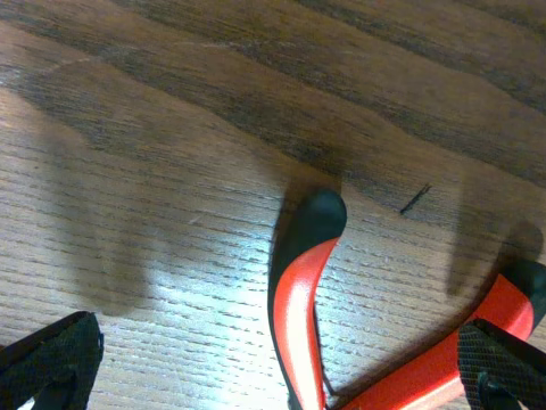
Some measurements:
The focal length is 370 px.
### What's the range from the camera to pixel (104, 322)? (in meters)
0.107 meters

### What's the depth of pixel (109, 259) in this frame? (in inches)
3.9 inches

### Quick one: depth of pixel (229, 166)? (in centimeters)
9.1 centimeters

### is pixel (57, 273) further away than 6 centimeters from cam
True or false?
true

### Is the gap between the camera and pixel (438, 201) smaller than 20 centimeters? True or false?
true

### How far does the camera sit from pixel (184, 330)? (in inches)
4.3 inches

